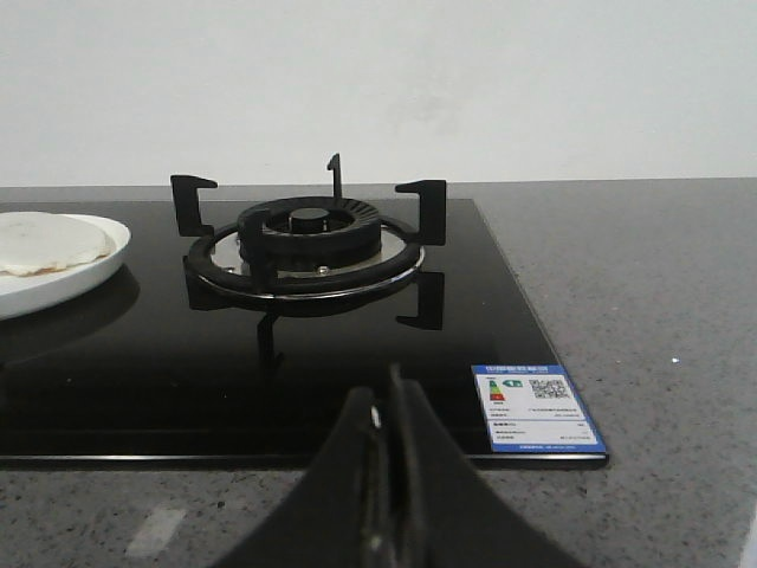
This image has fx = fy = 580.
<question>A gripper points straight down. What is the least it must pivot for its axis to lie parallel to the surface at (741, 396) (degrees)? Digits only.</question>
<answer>90</answer>
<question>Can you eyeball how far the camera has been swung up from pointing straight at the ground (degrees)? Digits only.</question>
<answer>67</answer>
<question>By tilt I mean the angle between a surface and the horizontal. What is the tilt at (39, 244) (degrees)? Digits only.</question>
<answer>6</answer>
